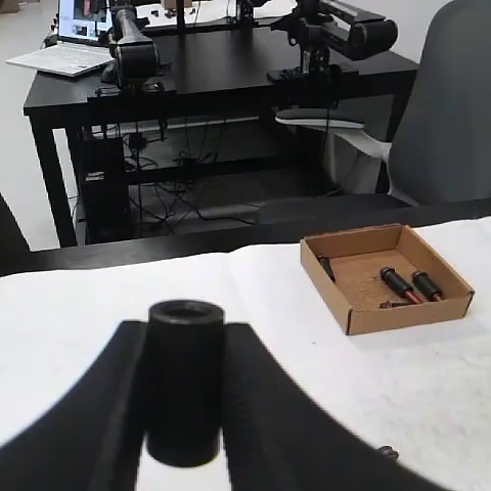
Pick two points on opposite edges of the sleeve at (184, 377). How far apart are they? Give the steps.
Physical span ~ 3.6 cm
Opposite edges: (184, 300), (184, 466)
Apparent span = 466 - 300 = 166 px
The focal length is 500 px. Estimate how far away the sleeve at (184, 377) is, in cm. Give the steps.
Depth = focal length * physical span / apparent span = 500 * 3.6 / 166 = 10.8 cm
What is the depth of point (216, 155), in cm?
257.0
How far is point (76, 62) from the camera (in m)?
1.687
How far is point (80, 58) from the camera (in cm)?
172.2
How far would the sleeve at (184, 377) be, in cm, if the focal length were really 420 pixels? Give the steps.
Depth = focal length * physical span / apparent span = 420 * 3.6 / 166 = 9.1 cm
